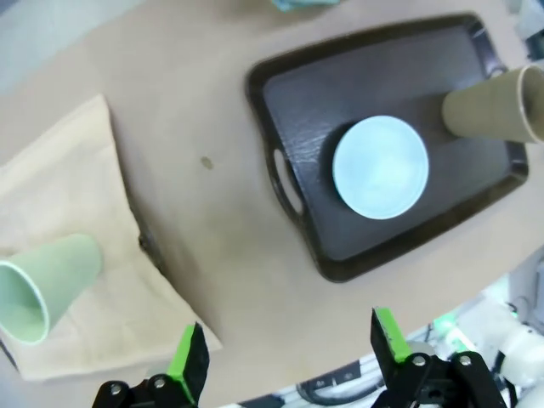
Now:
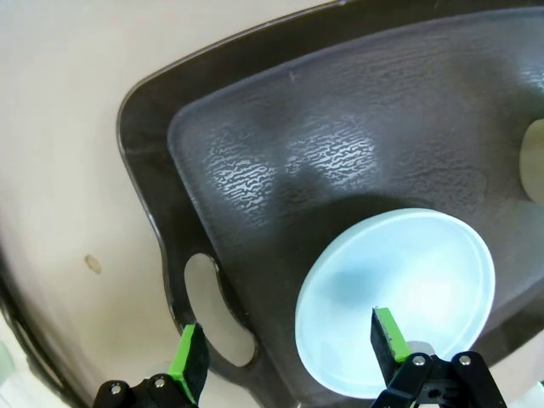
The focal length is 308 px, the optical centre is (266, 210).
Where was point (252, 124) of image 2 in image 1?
[302, 90]
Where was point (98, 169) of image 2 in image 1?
[224, 107]
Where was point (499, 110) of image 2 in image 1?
[425, 86]
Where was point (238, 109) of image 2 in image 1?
[295, 83]
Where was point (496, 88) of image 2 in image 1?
[423, 74]
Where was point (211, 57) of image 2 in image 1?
[284, 58]
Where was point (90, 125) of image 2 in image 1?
[220, 85]
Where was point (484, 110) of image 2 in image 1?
[415, 86]
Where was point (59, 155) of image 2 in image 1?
[200, 99]
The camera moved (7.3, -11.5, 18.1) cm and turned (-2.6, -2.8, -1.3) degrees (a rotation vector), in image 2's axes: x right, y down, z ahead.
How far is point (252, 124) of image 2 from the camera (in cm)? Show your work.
Same point in image 1: (302, 90)
Lens distortion: too large to triangulate
Depth ≈ 17.3 cm
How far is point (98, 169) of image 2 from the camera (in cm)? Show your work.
Same point in image 1: (224, 107)
Lens distortion: too large to triangulate
Depth ≈ 17.0 cm
